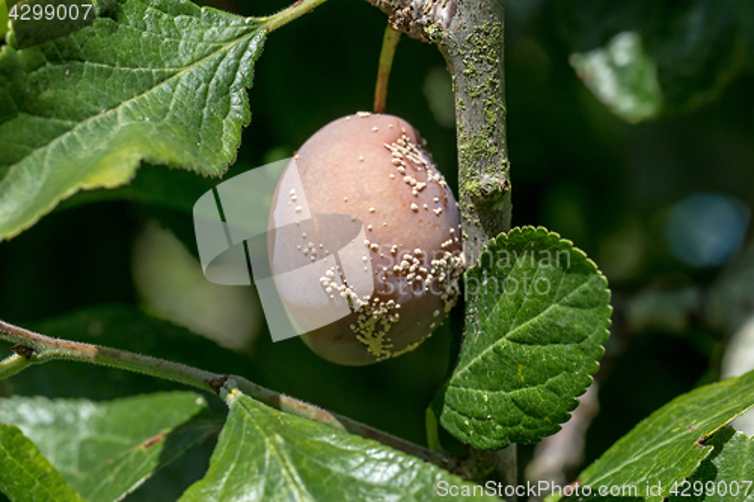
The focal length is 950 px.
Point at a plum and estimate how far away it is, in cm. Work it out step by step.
Pixel: (368, 251)
Opposite edges: (362, 112), (368, 362)
Size in pixels = √((368 - 362)² + (362 - 112)²) = 250 px
Physical size ≈ 4.4 cm
Depth = focal length × physical size / size in pixels = 950 × 4.4 / 250 = 16.7 cm
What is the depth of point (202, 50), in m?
0.161
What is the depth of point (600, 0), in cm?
22.3
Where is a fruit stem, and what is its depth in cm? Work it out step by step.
Pixel: (385, 67)
Opposite edges: (377, 112), (391, 24)
Size in pixels = √((391 - 377)² + (112 - 24)²) = 89 px
Physical size ≈ 1.6 cm
Depth = focal length × physical size / size in pixels = 950 × 1.6 / 89 = 17.1 cm
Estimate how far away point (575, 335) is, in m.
0.151
